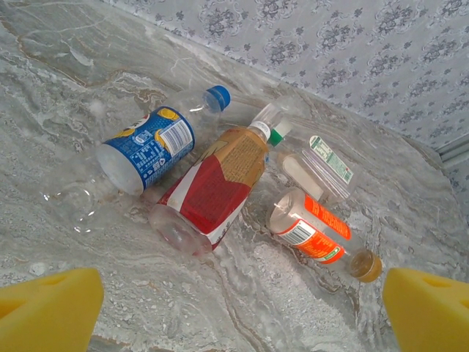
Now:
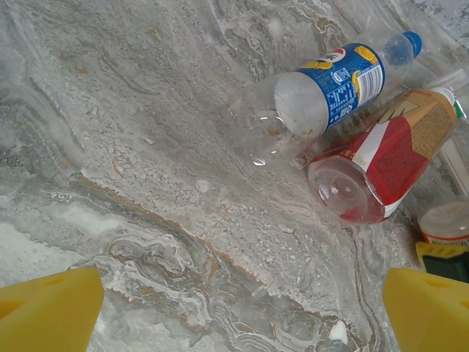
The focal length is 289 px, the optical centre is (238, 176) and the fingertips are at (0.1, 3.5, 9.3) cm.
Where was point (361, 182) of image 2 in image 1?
[180, 221]
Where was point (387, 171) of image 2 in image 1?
[202, 205]
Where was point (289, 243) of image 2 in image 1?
[146, 294]
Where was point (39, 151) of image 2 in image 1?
out of view
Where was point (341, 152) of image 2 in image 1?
[161, 199]
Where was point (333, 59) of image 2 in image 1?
[137, 125]
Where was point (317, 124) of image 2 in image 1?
[125, 183]
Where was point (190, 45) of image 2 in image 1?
[5, 142]
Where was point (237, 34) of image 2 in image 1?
[57, 122]
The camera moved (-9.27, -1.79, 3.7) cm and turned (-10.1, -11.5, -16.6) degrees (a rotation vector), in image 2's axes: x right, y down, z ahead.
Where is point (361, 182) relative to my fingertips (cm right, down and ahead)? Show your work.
In image 1: (180, 221)
Lens distortion: small
Without the rotation = (180, 221) rotated by (10.1, 11.5, 16.6) degrees = (236, 160)
Parallax in x = 236 − 361 = -125 px
Pixels from centre = 236 − 238 = -2 px
Depth = (focal length × move right − pixels from centre × move ahead) / parallax = (289 × (-9.27) − (-2) × 3.7) / (-125) = (-2679.03 − (-7.4)) / (-125) = -2671.63 / (-125) = 21.4 cm
Right of the camera = (x − centre x) × depth / focal length = (361 − 238) × 21.4 / 289 = 9.1 cm
Down from the camera = (y − centre y) × depth / focal length = (182 − 176) × 21.4 / 289 = 0.4 cm
From the fingertips = (right, down, depth) − fingertips = (9.1, 0.4, 21.4) − (0.1, 3.5, 9.3) = (9.0, -3.1, 12.1) cm
Between the fingers? no
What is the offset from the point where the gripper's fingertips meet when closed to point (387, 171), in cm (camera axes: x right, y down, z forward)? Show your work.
In image 1: (202, 205)
Lens distortion: small
Without the rotation = (202, 205) rotated by (10.1, 11.5, 16.6) degrees = (260, 151)
Parallax in x = 260 − 387 = -127 px
Pixels from centre = 260 − 238 = 22 px
Depth = (focal length × move right − pixels from centre × move ahead) / parallax = (289 × (-9.27) − 22 × 3.7) / (-127) = (-2679.03 − 81.4) / (-127) = -2760.43 / (-127) = 21.7 cm
Right of the camera = (x − centre x) × depth / focal length = (387 − 238) × 21.7 / 289 = 11.2 cm
Down from the camera = (y − centre y) × depth / focal length = (171 − 176) × 21.7 / 289 = -0.4 cm
From the fingertips = (right, down, depth) − fingertips = (11.2, -0.4, 21.7) − (0.1, 3.5, 9.3) = (11.1, -3.9, 12.4) cm
Between the fingers? no
